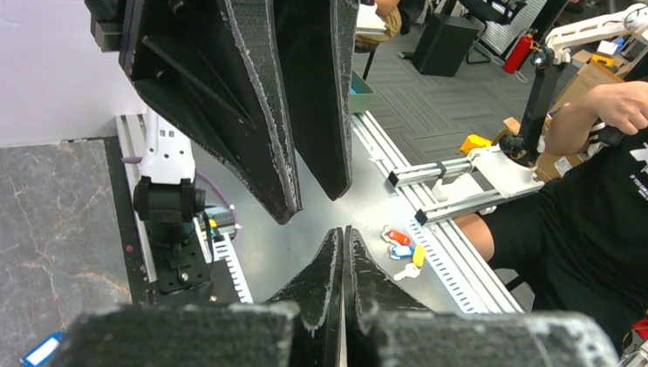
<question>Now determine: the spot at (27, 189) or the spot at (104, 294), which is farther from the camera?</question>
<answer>The spot at (27, 189)</answer>
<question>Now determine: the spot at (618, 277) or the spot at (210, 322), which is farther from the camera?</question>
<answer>The spot at (618, 277)</answer>
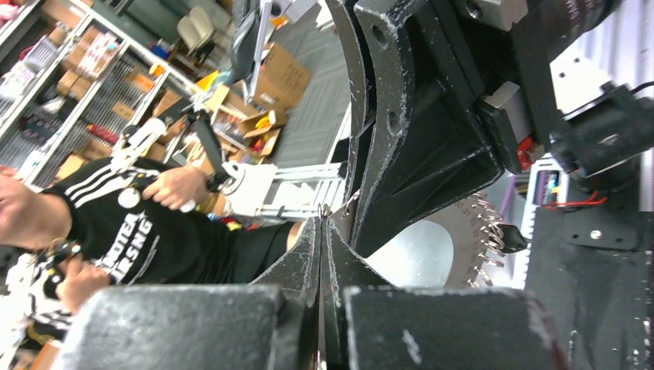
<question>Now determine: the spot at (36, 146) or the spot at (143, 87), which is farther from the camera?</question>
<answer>The spot at (143, 87)</answer>
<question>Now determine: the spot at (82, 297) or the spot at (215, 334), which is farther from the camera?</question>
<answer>The spot at (82, 297)</answer>
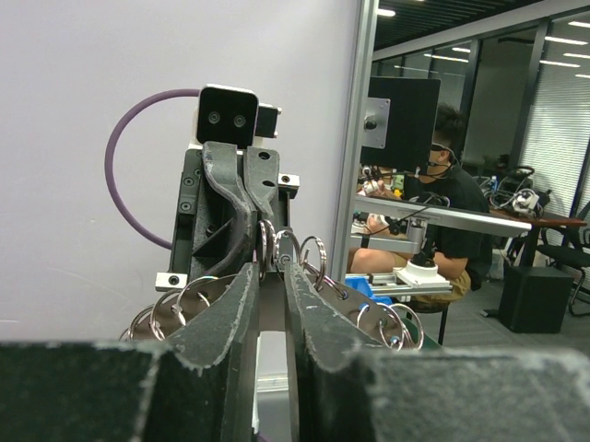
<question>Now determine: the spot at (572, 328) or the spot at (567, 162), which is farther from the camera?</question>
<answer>The spot at (567, 162)</answer>
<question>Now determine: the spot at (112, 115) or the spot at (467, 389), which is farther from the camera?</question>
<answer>The spot at (112, 115)</answer>
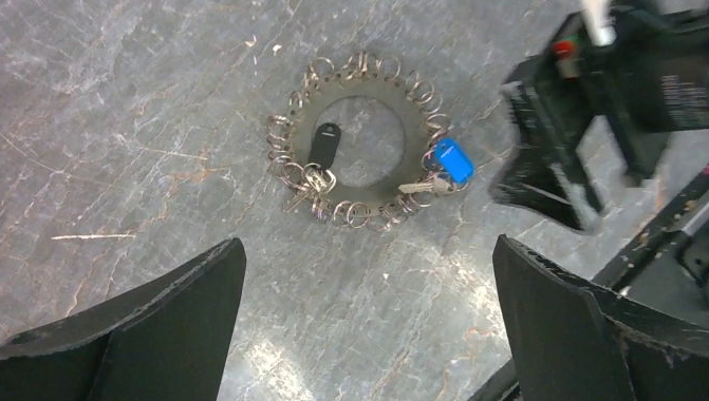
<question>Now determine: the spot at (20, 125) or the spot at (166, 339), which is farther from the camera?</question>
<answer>The spot at (20, 125)</answer>
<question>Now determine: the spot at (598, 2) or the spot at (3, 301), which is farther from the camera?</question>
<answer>The spot at (3, 301)</answer>
